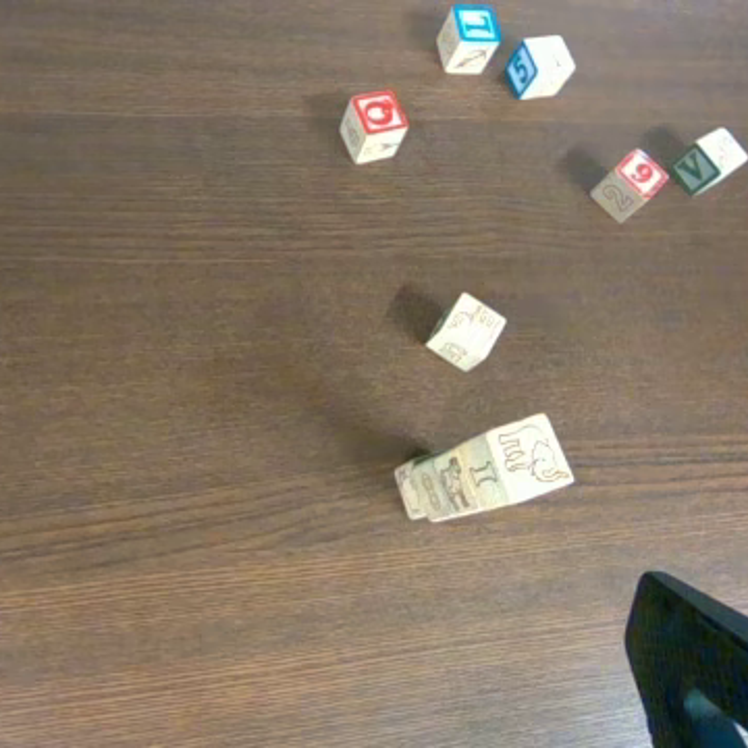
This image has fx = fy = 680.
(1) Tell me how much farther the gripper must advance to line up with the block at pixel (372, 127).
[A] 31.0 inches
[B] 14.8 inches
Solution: [B] 14.8 inches
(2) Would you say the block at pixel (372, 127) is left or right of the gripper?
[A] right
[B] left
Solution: [A] right
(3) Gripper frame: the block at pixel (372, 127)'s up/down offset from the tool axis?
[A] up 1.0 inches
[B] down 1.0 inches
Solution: [A] up 1.0 inches
